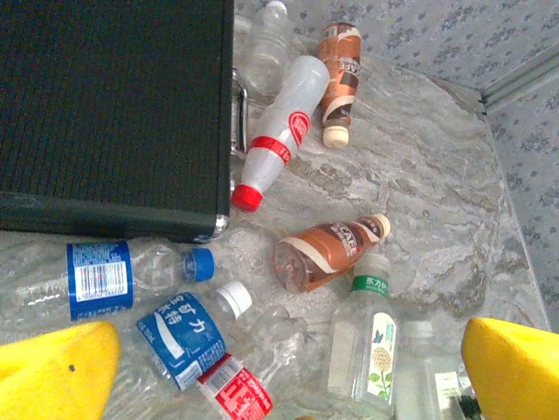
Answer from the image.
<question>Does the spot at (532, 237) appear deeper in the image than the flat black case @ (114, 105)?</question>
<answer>yes</answer>
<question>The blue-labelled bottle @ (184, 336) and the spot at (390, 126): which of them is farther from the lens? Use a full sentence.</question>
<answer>Between the blue-labelled bottle @ (184, 336) and the spot at (390, 126), the greater distance from the camera belongs to the spot at (390, 126).</answer>
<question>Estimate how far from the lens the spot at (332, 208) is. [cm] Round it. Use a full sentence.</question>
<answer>Seen from the camera, the spot at (332, 208) lies at a depth of 43 cm.</answer>
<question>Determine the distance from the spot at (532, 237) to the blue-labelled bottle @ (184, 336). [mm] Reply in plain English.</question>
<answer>Straight-line distance, the spot at (532, 237) to the blue-labelled bottle @ (184, 336): 710 mm.</answer>
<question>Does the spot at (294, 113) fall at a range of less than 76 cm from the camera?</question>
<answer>yes</answer>
